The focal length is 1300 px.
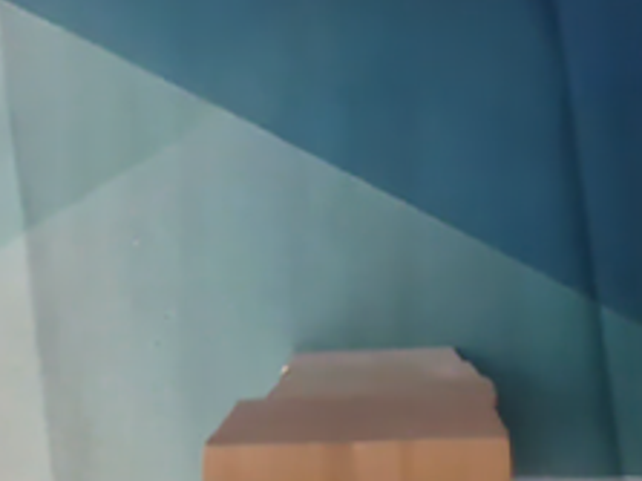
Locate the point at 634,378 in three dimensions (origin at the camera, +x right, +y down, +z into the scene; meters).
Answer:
(0.114, 0.050, 0.473)

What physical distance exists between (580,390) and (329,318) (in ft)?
0.31

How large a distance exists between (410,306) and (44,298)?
0.441 feet

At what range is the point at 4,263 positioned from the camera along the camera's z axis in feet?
1.59

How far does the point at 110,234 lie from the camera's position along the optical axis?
48.4cm

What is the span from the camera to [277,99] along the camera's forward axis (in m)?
0.48

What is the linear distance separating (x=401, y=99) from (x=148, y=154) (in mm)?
96

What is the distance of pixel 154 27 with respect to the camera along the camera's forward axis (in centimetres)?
48.4

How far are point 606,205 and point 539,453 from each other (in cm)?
9.3

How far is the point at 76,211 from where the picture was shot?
48.5 cm

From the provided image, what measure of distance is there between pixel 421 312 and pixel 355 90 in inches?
3.37

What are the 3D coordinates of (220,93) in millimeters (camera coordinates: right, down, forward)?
(-37, -55, 482)

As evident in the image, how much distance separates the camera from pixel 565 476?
1.553 ft

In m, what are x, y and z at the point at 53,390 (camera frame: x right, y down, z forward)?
(-0.098, 0.054, 0.484)

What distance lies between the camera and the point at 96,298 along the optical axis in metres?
0.48

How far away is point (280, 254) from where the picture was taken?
48.0cm

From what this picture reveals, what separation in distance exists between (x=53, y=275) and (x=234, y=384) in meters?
0.08

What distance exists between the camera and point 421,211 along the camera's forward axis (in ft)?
1.57
